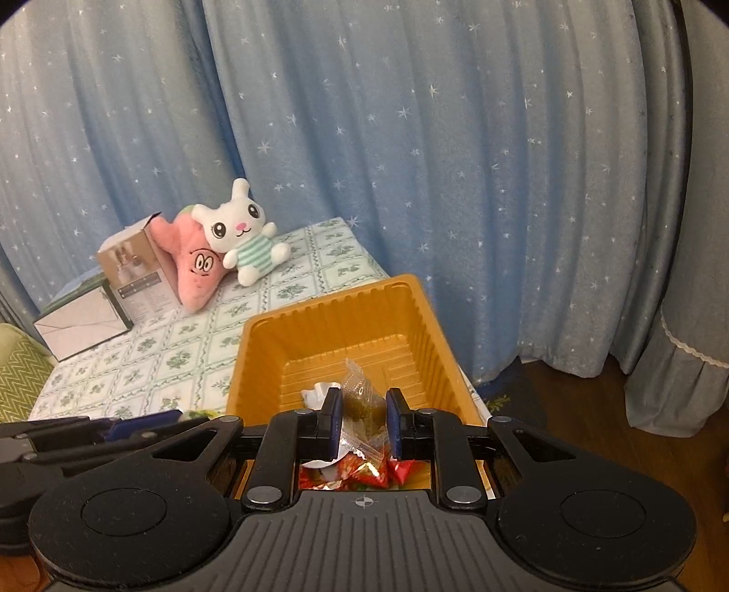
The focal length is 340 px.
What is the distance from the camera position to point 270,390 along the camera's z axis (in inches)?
14.89

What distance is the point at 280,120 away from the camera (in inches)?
25.97

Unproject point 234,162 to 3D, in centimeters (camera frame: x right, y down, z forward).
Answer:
(-30.9, -36.6, 72.0)

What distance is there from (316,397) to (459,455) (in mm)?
295

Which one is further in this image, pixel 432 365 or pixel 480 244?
pixel 480 244

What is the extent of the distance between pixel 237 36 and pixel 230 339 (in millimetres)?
654

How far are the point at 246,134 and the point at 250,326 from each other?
517 millimetres

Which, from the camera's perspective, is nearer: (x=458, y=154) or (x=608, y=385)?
(x=458, y=154)

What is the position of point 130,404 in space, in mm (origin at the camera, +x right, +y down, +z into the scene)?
(-367, 140, 436)

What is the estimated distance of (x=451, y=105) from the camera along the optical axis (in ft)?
2.173

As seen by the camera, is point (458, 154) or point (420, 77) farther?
point (458, 154)

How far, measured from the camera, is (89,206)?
771 millimetres

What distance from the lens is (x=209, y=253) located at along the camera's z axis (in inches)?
24.55

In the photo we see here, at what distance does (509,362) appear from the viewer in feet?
4.034

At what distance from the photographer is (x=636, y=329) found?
93.8 cm

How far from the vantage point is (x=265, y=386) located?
37.1 centimetres

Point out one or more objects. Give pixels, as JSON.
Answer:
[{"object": "clear-wrapped brown candy", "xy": [361, 401]}]

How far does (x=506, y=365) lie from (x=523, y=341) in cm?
11.4
